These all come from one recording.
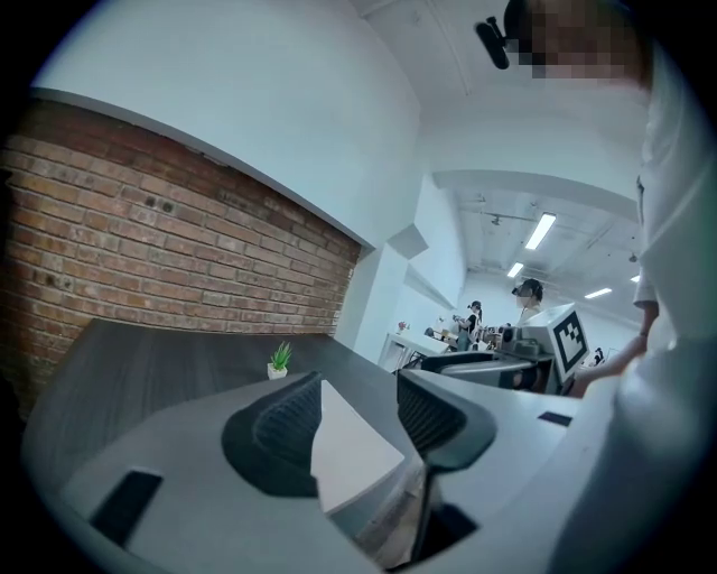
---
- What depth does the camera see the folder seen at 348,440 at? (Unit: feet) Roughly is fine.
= 1
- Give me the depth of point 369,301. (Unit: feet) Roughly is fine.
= 4
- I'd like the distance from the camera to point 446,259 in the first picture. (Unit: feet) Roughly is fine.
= 9
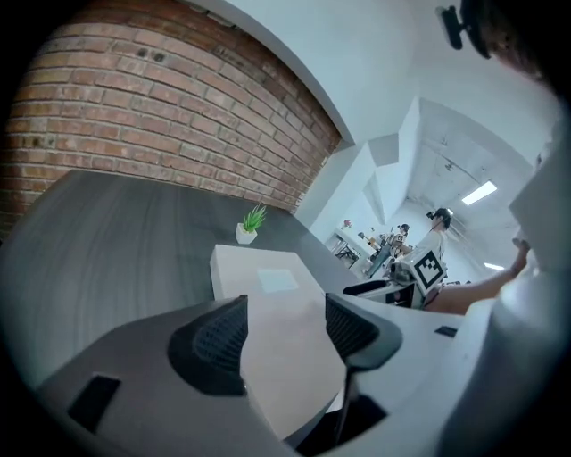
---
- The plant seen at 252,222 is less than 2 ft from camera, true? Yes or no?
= yes
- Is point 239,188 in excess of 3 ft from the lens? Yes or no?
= no
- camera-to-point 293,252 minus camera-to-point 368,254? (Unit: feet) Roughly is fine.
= -3
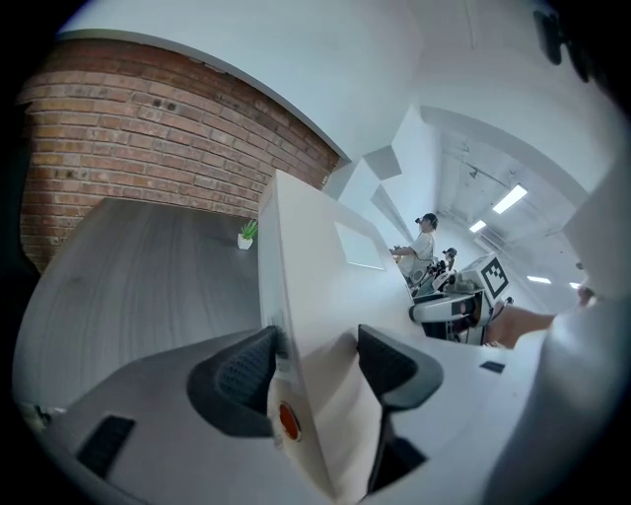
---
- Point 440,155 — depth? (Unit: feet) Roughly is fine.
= 7
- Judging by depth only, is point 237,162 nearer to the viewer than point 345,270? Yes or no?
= no
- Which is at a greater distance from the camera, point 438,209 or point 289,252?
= point 438,209
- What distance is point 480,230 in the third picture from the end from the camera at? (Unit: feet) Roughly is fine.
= 10
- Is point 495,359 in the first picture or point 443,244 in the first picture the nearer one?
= point 495,359 in the first picture
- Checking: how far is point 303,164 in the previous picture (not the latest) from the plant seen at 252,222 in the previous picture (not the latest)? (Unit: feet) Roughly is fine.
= 2
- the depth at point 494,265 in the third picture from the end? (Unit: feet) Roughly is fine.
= 14
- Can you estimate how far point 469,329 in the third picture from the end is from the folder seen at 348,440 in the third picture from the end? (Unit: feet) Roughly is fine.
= 12
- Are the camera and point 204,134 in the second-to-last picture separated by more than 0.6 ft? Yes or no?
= yes
